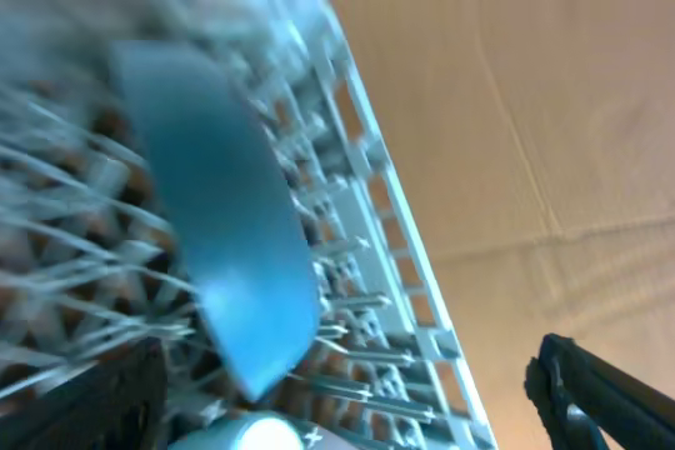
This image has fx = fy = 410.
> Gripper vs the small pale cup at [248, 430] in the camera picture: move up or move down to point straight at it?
down
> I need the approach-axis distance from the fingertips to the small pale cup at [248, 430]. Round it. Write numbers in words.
nine centimetres
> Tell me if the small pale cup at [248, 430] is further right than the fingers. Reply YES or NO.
NO
